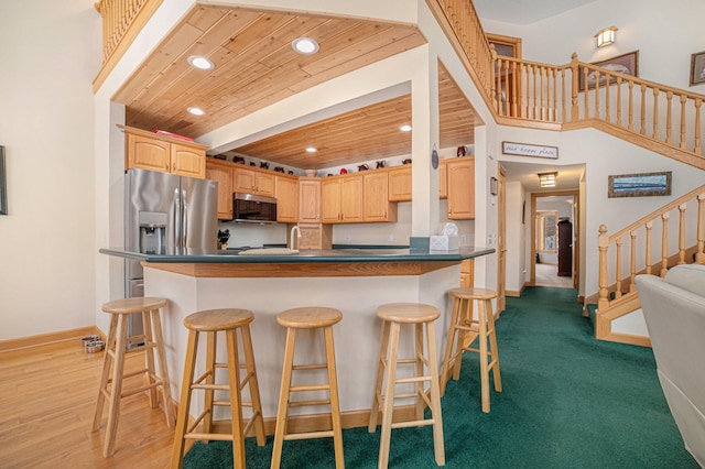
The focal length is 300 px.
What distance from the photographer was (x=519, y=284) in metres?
5.69

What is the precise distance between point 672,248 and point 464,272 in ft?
8.89

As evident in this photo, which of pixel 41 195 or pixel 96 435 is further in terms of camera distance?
pixel 41 195

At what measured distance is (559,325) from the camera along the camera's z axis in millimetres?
3775

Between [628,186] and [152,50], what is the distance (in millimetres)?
5580

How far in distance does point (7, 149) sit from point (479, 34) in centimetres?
512

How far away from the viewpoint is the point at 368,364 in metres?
1.79

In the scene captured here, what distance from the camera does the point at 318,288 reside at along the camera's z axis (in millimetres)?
1723

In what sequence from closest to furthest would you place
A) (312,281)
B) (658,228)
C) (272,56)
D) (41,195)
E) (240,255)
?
(240,255), (312,281), (272,56), (41,195), (658,228)

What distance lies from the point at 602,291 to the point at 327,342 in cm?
338

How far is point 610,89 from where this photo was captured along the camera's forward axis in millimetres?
4914

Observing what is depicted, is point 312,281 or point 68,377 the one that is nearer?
point 312,281

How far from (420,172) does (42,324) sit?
408 cm

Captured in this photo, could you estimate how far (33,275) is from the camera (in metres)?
3.07

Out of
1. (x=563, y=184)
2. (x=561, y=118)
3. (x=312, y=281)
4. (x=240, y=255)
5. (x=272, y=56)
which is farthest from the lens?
(x=563, y=184)

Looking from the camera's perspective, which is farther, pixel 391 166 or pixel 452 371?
pixel 391 166

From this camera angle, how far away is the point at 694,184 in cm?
370

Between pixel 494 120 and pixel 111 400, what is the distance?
469 centimetres

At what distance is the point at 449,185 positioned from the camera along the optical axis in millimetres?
4180

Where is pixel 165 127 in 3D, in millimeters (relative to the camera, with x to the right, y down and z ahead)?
(-2339, -1345, 3732)

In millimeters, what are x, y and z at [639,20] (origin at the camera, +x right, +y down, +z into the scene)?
(4646, -3469, 4824)

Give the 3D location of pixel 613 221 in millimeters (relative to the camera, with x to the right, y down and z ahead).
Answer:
(3692, -180, 4223)

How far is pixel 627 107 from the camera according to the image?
15.5 feet
